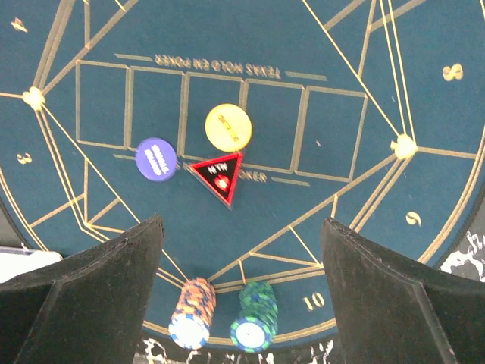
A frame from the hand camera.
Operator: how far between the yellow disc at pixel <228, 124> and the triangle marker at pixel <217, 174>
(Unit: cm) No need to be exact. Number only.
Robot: 5
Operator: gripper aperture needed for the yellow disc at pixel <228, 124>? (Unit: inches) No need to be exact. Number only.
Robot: 2
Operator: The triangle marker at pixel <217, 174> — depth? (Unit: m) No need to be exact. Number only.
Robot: 0.32
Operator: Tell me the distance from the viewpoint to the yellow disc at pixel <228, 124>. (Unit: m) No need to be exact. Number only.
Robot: 0.32
